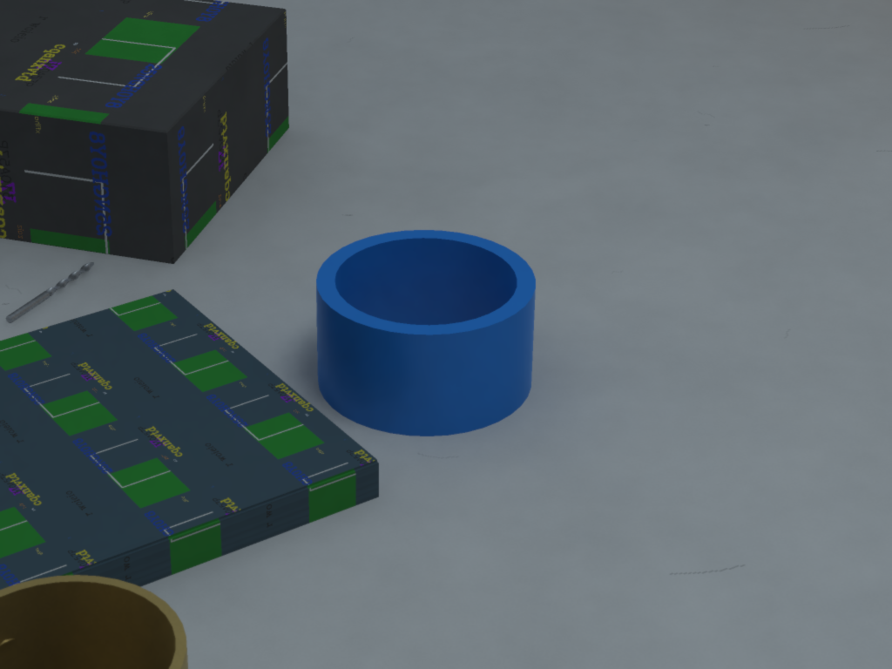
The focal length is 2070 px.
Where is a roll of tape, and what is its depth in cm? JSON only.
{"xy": [425, 359], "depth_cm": 82.8}
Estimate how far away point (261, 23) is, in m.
1.053
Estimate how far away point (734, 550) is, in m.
0.780
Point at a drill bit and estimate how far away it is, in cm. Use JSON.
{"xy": [46, 293], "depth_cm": 93.8}
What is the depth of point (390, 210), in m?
1.024
